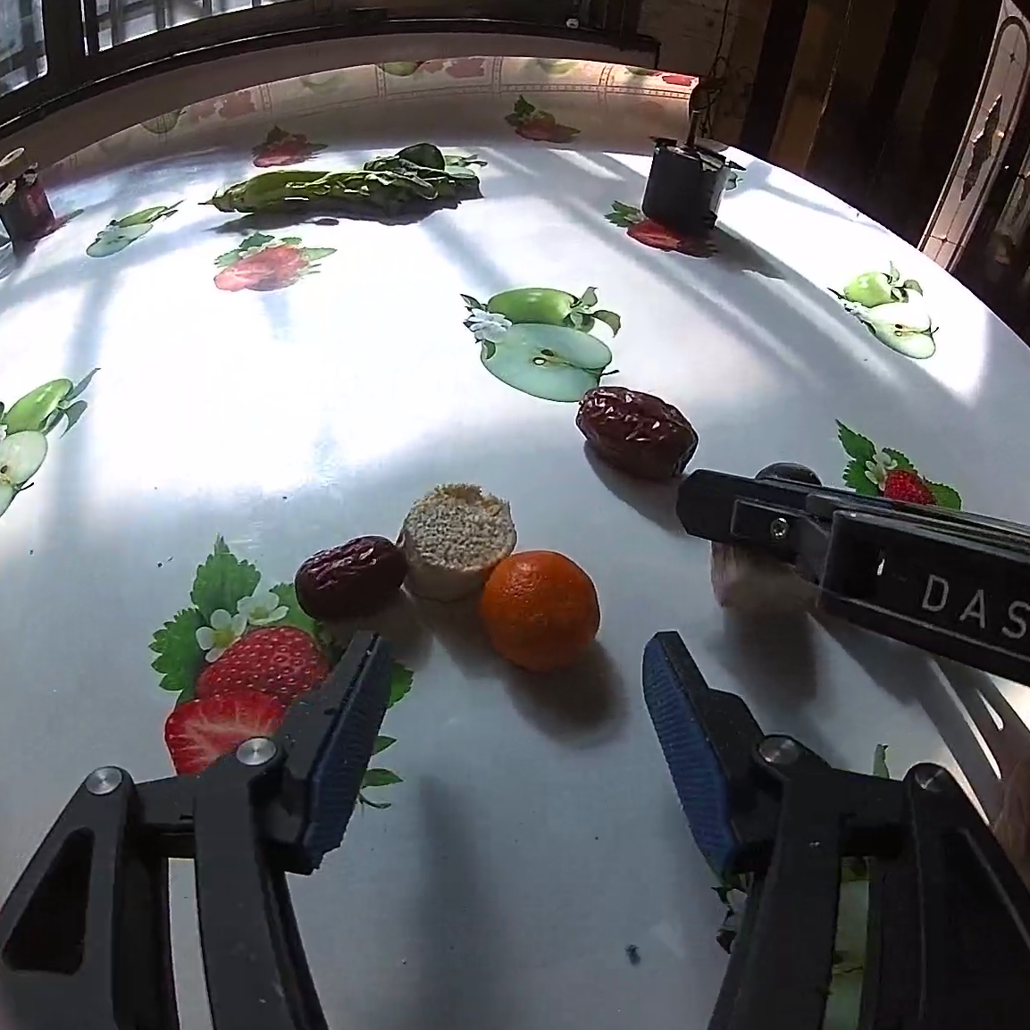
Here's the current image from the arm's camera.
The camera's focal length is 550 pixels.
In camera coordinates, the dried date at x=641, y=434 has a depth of 18.2 cm.
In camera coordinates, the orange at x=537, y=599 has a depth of 13.5 cm.
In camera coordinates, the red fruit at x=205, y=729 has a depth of 12.6 cm.
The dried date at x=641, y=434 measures 2.8 cm across.
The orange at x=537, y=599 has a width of 3.1 cm.
